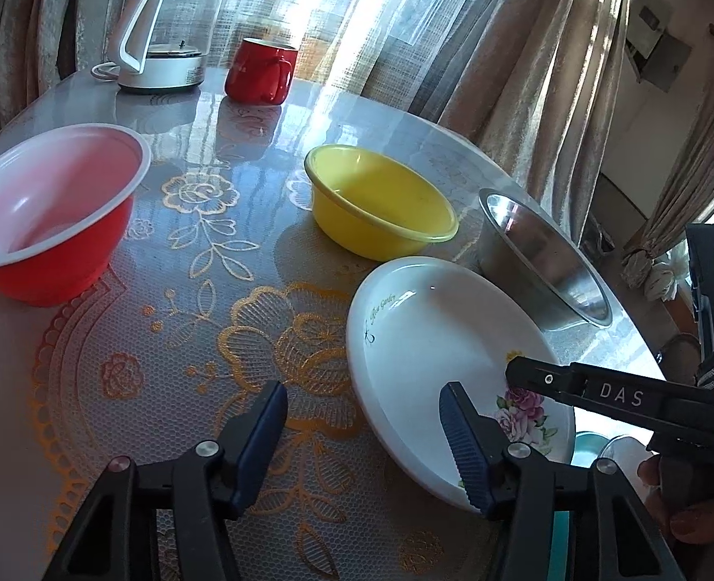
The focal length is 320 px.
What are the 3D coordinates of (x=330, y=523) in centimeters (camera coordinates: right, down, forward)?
(-1.1, 8.9, 9.7)

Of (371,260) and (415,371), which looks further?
(371,260)

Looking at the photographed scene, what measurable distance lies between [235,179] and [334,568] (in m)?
0.248

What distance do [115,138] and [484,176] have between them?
58.1 cm

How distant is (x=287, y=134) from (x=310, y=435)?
1.023ft

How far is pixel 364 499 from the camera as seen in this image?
10.9 centimetres

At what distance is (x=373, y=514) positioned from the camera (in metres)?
0.105

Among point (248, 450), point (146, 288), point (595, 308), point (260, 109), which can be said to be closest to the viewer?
point (248, 450)

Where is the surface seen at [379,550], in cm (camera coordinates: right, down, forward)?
(0.8, 10.3, 9.4)

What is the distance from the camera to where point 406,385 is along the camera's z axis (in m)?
0.146

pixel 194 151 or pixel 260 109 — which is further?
pixel 260 109

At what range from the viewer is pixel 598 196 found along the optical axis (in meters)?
1.758

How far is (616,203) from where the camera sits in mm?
1640

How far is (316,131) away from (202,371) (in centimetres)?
33.0

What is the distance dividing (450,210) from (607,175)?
243.0 centimetres

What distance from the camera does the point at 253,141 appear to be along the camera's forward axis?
0.276 metres

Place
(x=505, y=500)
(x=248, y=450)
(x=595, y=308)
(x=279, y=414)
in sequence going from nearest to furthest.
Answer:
1. (x=505, y=500)
2. (x=248, y=450)
3. (x=279, y=414)
4. (x=595, y=308)

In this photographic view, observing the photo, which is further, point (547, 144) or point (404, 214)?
point (547, 144)

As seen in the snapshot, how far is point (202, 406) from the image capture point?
11.0 centimetres

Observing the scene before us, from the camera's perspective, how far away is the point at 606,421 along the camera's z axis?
20.9 cm

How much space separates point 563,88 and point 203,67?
1003 mm

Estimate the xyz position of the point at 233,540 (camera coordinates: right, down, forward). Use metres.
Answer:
(-0.044, 0.087, 0.079)

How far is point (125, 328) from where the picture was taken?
0.114m
